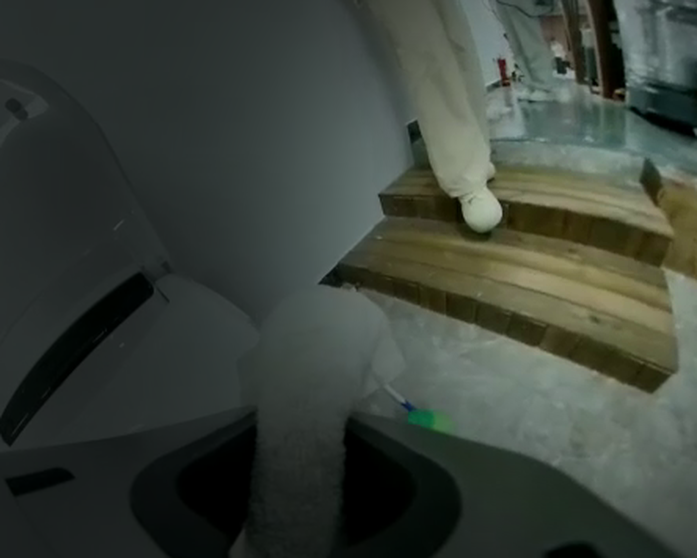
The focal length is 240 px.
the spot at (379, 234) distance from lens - 930 millimeters
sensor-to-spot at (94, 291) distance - 186 millimeters
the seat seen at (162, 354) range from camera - 174 millimeters
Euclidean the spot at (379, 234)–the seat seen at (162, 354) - 846 millimeters
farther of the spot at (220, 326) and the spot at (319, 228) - The spot at (319, 228)
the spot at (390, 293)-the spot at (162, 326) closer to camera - The spot at (162, 326)
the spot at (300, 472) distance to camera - 75 millimeters
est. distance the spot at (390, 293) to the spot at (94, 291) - 748 millimeters
